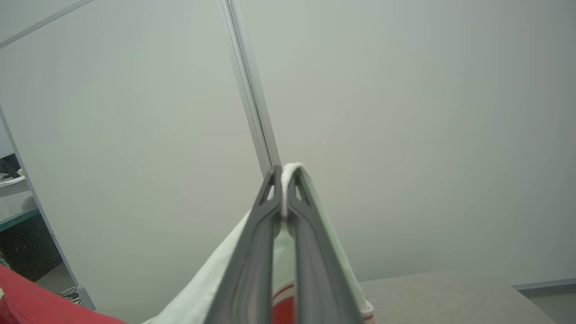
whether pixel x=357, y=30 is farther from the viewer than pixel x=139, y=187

no

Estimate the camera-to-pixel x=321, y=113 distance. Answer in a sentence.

The z-distance from the camera to pixel x=321, y=113 is 65.0 cm.

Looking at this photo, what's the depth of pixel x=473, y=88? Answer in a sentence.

In this image, the depth of pixel x=473, y=88 is roughly 57.4 cm.

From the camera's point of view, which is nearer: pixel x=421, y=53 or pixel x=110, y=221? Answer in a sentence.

Out of pixel x=421, y=53 and pixel x=110, y=221, closest to the camera is pixel x=421, y=53.

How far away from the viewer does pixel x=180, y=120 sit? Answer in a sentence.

Pixel x=180, y=120 is at a depth of 71.7 cm.

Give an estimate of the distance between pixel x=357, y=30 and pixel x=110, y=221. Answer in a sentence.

The distance from pixel x=357, y=30 to pixel x=110, y=221 is 108.9 cm.

